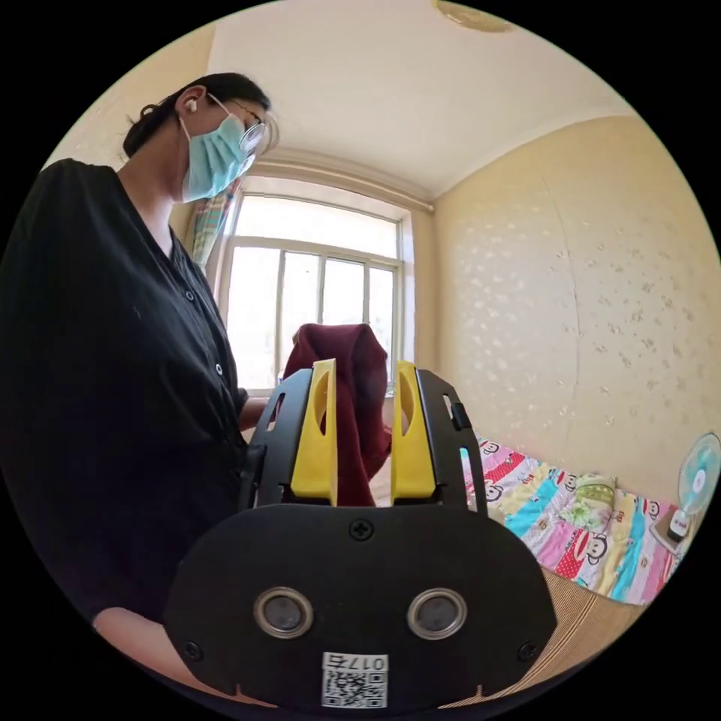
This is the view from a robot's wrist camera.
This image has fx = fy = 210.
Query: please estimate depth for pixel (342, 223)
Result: 215.1 centimetres
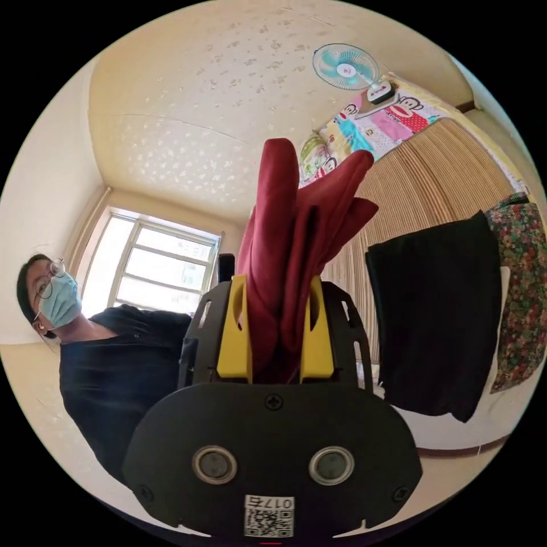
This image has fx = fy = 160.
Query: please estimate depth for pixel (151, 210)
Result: 205.4 centimetres
